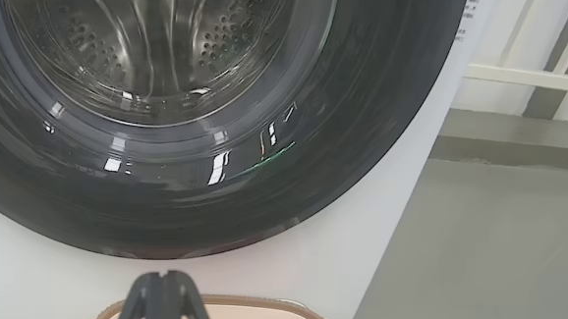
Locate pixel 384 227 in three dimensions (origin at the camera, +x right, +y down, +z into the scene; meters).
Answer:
(0.119, 0.084, 0.613)

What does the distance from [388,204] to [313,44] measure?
216 millimetres

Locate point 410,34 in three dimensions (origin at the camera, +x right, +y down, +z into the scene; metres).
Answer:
(0.103, -0.102, 0.464)

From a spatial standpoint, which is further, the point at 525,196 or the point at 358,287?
the point at 525,196

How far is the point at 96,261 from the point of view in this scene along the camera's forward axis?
534 mm

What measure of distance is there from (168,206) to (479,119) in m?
1.514

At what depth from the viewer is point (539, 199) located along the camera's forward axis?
1.501 metres

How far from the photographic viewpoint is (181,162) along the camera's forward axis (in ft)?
1.672

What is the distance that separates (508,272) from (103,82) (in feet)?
3.123

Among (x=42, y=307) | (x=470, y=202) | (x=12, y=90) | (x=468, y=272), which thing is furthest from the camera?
(x=470, y=202)

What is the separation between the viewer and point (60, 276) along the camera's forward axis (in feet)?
1.742

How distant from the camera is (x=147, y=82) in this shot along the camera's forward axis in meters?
0.503

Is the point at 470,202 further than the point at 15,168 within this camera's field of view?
Yes

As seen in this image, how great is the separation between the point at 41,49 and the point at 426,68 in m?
0.357

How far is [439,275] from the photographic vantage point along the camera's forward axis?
104.2 centimetres

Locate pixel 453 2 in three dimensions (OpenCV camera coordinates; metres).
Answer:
(0.133, -0.124, 0.454)

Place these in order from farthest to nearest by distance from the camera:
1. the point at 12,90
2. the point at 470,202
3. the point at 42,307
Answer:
the point at 470,202 → the point at 42,307 → the point at 12,90

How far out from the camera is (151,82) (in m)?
0.503

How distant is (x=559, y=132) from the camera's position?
1822 millimetres

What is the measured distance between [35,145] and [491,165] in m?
1.512

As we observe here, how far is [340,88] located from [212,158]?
0.140 meters

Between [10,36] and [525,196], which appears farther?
[525,196]

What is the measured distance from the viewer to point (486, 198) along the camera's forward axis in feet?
4.694
